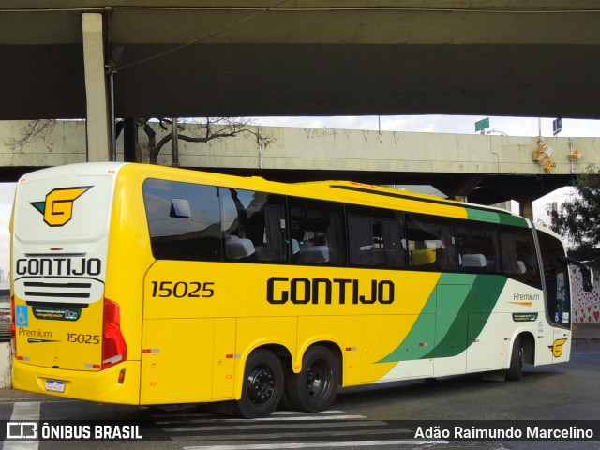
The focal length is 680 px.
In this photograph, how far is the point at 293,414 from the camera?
10211 millimetres

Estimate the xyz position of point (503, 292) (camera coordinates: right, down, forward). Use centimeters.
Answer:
(428, 141, 1434)

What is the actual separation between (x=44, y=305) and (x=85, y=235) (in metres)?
1.15

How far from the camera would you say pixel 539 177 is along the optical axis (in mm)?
37688

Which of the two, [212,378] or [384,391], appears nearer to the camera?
[212,378]

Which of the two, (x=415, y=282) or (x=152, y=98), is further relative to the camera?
(x=152, y=98)

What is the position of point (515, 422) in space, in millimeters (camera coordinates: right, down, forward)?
(3070, 2816, 9750)

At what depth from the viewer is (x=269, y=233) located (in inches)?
394

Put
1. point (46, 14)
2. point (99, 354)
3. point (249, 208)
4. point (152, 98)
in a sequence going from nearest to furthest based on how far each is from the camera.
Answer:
point (99, 354)
point (249, 208)
point (46, 14)
point (152, 98)

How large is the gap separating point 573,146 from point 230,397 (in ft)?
103

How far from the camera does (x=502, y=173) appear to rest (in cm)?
3497

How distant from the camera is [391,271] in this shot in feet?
38.9

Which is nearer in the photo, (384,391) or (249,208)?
(249,208)

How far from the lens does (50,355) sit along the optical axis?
8.62 metres

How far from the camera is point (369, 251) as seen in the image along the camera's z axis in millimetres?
11508

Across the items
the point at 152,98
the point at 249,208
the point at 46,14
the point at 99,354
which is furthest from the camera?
the point at 152,98

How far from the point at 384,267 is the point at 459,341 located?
104 inches

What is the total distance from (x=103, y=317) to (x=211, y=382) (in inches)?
67.6

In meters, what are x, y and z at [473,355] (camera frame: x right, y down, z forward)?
(3.45, 2.60, 13.56)

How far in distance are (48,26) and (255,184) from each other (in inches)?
350

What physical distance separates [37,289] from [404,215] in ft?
20.9

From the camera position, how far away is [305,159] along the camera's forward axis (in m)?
32.0

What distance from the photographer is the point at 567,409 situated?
10.9m
